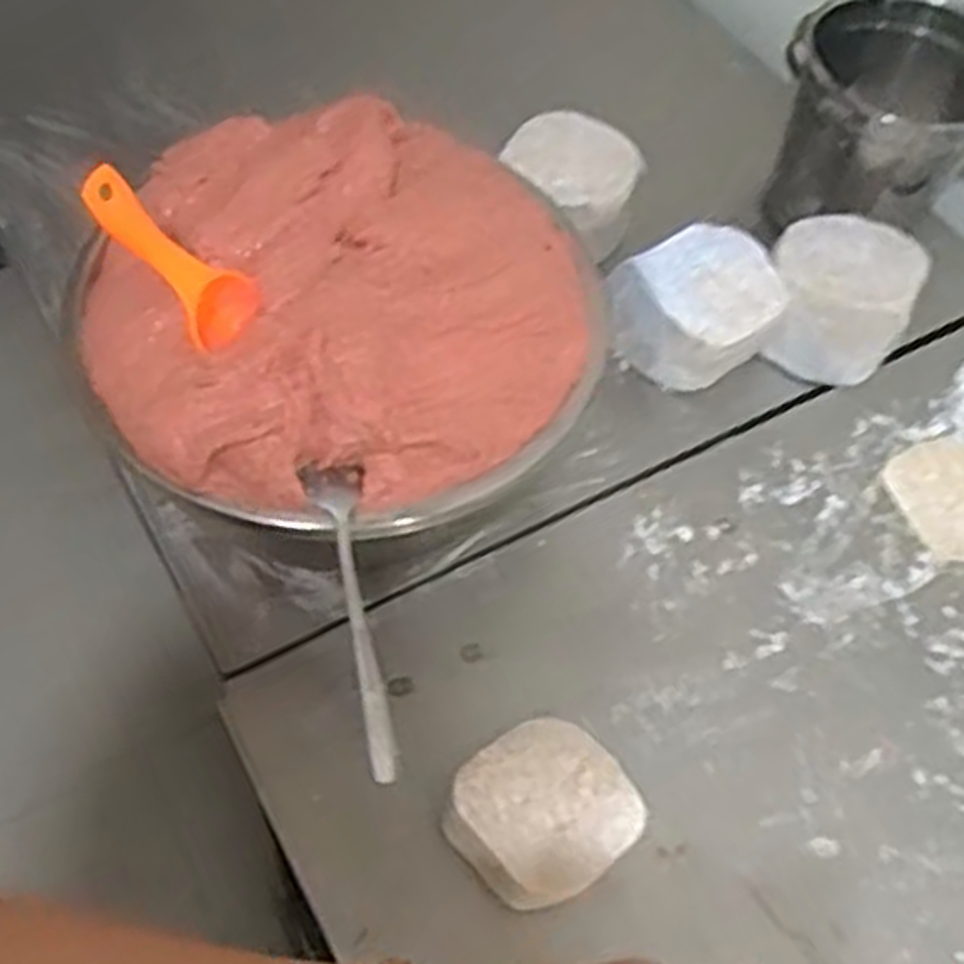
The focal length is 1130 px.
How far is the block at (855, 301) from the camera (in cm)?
72.3
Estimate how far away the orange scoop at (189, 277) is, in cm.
50.8
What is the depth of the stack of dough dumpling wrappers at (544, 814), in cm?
56.4
